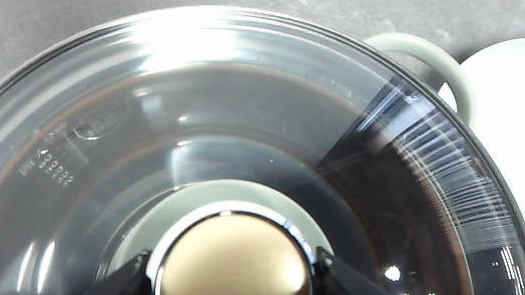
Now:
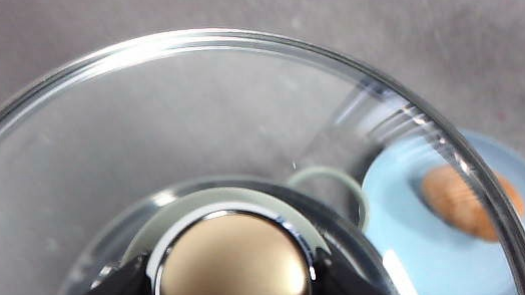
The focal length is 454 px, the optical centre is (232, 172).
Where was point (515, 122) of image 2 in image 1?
out of view
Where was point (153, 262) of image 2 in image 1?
moved
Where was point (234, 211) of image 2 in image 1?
moved
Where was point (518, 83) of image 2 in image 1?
out of view
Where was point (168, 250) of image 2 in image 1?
moved
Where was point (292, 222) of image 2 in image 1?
moved
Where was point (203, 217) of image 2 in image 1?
moved
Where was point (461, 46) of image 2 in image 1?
out of view
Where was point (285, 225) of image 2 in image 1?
moved
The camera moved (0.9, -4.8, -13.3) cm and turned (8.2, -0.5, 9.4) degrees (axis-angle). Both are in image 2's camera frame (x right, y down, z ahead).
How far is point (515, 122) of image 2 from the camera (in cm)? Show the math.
In image 1: out of view, so can't triangulate
Depth by eye: about 51.8 cm
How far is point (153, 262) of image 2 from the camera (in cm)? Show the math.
In image 1: it moved, so can't triangulate
Depth by eye: about 11.0 cm
